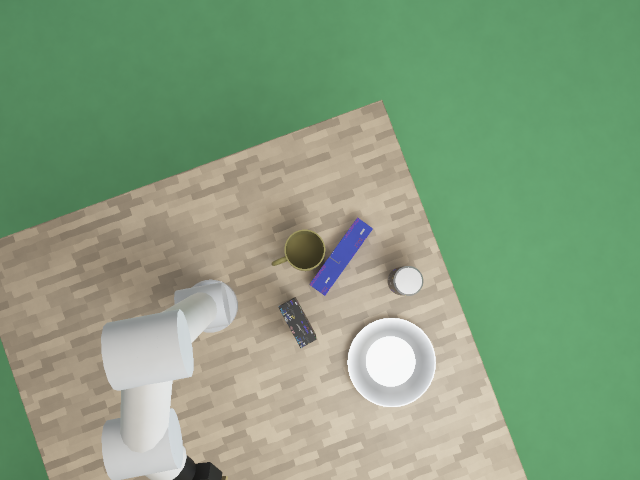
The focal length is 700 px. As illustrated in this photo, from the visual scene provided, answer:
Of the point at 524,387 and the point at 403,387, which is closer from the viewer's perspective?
the point at 403,387

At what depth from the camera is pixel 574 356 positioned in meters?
2.57

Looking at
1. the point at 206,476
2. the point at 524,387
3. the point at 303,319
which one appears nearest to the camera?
the point at 206,476

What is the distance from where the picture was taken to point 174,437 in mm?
1072

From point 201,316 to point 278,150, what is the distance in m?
0.57

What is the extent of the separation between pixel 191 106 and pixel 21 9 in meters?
0.74

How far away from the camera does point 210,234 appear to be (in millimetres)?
1646

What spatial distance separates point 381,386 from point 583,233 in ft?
4.39

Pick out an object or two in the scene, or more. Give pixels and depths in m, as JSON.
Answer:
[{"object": "box", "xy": [341, 256], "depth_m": 1.611}]

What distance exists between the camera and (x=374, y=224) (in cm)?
165.5

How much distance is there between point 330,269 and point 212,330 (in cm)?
30.4

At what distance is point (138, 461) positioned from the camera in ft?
3.40

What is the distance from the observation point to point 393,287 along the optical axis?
155.6 centimetres

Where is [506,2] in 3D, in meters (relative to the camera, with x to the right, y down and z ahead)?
(0.710, -0.904, 2.655)

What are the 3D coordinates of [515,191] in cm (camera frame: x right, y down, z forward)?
(73.1, -18.1, 260.8)

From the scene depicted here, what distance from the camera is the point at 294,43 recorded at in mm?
2629

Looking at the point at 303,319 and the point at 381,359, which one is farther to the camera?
the point at 381,359

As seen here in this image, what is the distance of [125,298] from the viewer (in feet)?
5.36
